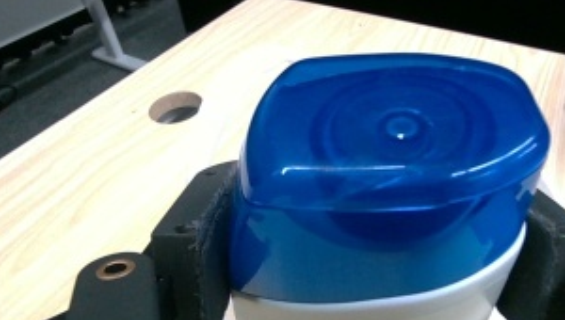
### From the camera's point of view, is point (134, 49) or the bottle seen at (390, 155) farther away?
Point (134, 49).

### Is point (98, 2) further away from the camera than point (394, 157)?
Yes.

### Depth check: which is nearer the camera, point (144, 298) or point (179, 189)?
Point (144, 298).

